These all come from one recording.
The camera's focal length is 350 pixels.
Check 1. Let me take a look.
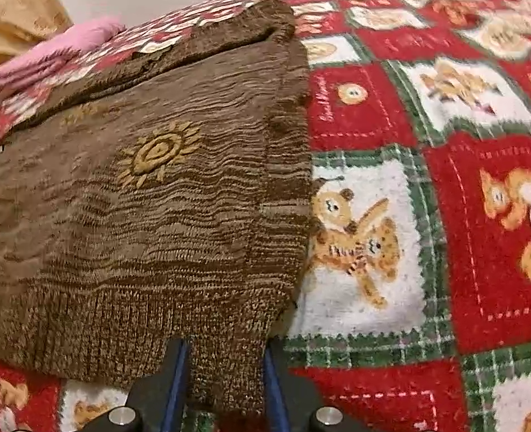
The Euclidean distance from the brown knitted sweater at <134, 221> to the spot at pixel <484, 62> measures 0.257 metres.
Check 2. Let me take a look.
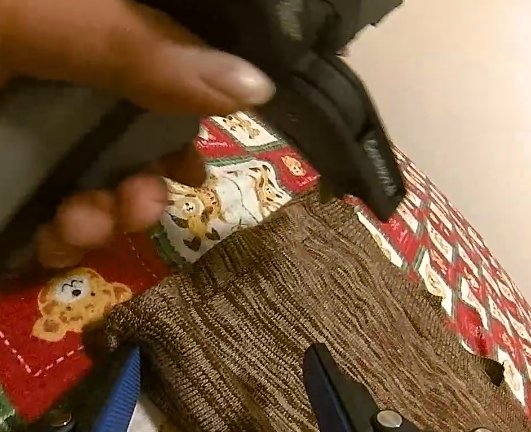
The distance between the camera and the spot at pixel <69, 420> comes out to 0.060 metres.
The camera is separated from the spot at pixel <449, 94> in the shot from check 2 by 1.573 metres.
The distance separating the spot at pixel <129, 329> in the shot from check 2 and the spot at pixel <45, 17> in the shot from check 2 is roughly 0.098 metres.
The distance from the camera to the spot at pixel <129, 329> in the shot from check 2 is 0.107 metres.
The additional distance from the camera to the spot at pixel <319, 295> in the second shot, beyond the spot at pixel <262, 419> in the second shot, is 0.073 metres.
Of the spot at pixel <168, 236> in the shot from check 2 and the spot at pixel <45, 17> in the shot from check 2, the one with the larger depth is the spot at pixel <168, 236> in the shot from check 2.
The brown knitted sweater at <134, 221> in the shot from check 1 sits 0.163 metres from the camera.
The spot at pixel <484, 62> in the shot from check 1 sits 0.197 metres from the camera.
